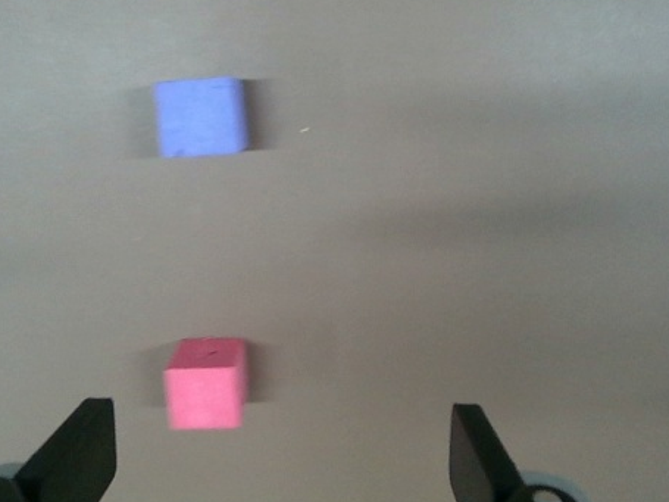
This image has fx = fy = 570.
> So how far away from us is point <402, 106> in this picture?
a. 4 inches
b. 9 inches
c. 2 inches
d. 19 inches
d
> How far is point <55, 59> from where the picture was taken?
a. 12 inches
b. 28 inches
c. 19 inches
c
> Range to point <36, 407>?
a. 22 inches
b. 72 inches
c. 48 inches
d. 33 inches
a
> i need the depth for the pinkish-red cube at <208, 384>
a. 56 inches
b. 33 inches
c. 20 inches
d. 12 inches
c
> distance from camera to the purple cube at <200, 117>?
a. 17 inches
b. 4 inches
c. 9 inches
a
> what depth is point <430, 287> at
a. 6 inches
b. 9 inches
c. 14 inches
d. 21 inches
d
> How far into the scene is point <88, 30>, counting from the camera?
a. 4 inches
b. 9 inches
c. 18 inches
d. 37 inches
c
> What distance separates point <324, 16> from the camera?
a. 18 inches
b. 35 inches
a
